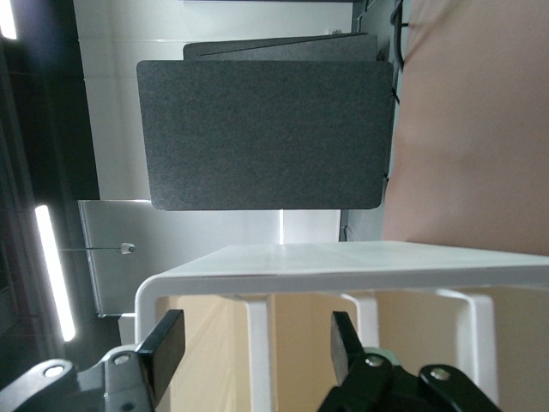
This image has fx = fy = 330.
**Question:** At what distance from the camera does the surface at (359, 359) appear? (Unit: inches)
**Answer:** 4.5

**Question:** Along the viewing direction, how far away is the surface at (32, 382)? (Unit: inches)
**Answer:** 3.9

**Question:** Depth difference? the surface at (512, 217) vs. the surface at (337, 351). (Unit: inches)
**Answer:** 6.3

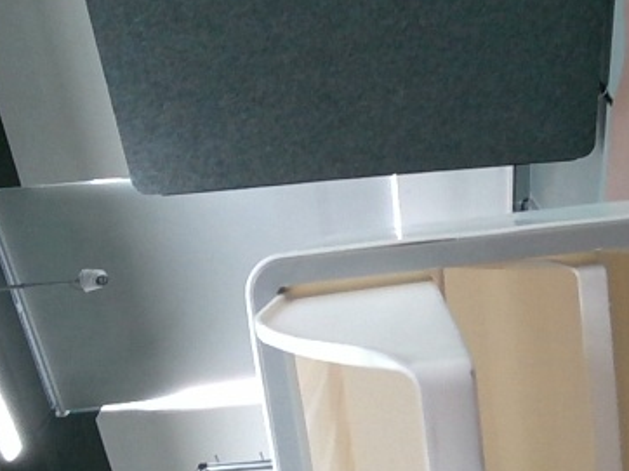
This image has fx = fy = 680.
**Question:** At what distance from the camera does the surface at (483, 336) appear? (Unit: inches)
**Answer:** 14.9

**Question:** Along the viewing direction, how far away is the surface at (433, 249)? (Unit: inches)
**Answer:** 10.1

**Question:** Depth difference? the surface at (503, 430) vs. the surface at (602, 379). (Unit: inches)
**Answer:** 4.9

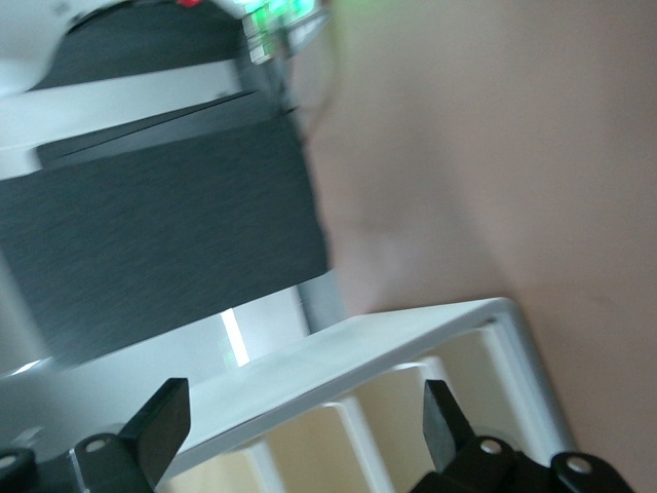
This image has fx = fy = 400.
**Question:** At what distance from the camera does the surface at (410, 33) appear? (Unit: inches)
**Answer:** 13.2

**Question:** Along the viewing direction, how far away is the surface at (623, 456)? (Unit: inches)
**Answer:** 10.6

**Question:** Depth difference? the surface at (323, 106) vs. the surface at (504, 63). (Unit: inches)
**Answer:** 11.3

